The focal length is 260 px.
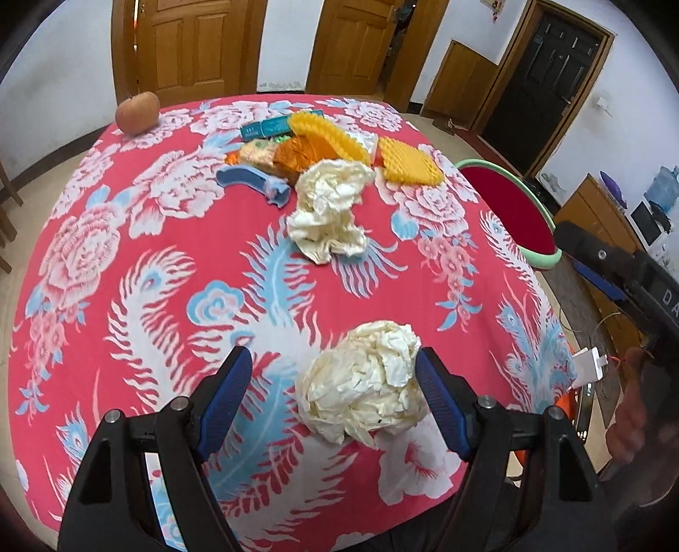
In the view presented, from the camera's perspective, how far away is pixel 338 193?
0.16 meters

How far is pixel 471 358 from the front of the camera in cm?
17.1

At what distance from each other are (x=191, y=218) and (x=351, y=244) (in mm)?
133

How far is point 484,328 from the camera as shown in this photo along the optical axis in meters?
0.19

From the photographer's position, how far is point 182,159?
0.23 meters

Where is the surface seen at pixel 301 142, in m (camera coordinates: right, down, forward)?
(-0.029, -0.116, 0.195)

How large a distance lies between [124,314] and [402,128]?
0.45 metres

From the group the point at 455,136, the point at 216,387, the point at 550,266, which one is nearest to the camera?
the point at 216,387

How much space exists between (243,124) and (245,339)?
11.46 inches

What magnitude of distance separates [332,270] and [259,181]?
0.342 ft

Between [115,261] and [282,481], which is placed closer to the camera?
[282,481]

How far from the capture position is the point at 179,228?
7.08 inches

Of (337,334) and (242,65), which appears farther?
(242,65)

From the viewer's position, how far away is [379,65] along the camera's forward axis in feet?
5.89

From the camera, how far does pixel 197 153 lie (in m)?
0.24

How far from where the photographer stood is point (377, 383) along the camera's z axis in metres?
0.11

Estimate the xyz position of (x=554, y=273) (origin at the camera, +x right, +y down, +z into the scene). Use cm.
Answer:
(134.5, -4.8, 119.7)
